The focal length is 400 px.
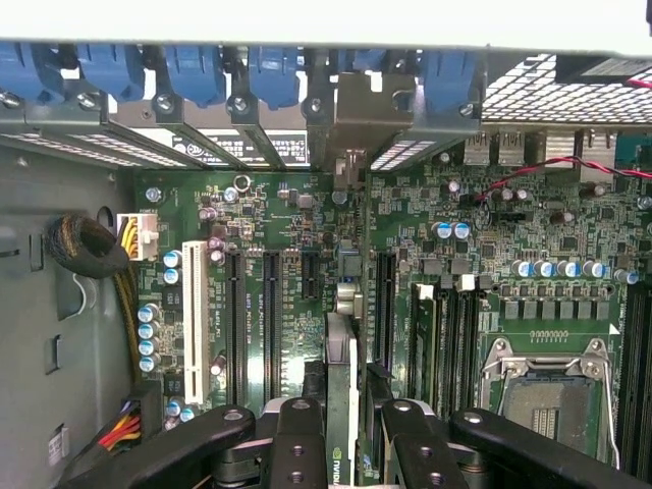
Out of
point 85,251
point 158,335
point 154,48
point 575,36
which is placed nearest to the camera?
point 575,36

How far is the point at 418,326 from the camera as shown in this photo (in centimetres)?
22.4

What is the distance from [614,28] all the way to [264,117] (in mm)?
79

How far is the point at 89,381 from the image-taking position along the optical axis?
0.612ft

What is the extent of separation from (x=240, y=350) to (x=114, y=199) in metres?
0.104

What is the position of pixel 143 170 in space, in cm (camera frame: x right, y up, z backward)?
(-9.7, 4.2, -21.3)

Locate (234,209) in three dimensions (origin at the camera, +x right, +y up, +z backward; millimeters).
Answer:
(-49, 22, -218)

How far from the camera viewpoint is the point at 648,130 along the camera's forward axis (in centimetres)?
19.4

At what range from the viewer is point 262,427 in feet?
0.323

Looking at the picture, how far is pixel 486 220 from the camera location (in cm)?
22.0

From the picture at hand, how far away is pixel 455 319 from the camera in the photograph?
22.3 cm

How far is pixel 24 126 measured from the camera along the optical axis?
110 mm

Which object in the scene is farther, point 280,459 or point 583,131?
point 583,131

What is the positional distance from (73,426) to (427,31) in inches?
8.04

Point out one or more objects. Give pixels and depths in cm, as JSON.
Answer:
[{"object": "silver bracket", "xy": [357, 102], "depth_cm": 10.6}, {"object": "blue clips", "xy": [195, 71], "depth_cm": 9.3}, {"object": "motherboard", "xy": [489, 234], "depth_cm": 22.1}, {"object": "gpu", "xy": [343, 357], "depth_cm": 13.8}]

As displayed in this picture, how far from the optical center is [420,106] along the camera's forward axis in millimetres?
107

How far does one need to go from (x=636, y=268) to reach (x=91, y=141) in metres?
0.274

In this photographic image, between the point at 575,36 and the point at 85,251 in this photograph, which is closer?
the point at 575,36
